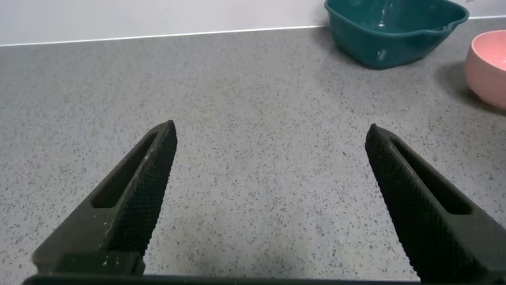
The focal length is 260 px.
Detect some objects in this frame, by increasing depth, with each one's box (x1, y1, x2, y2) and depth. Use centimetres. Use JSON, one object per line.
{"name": "pink bowl", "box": [465, 30, 506, 109], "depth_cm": 34.3}
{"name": "teal plastic container", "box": [325, 0, 469, 69], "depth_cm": 39.8}

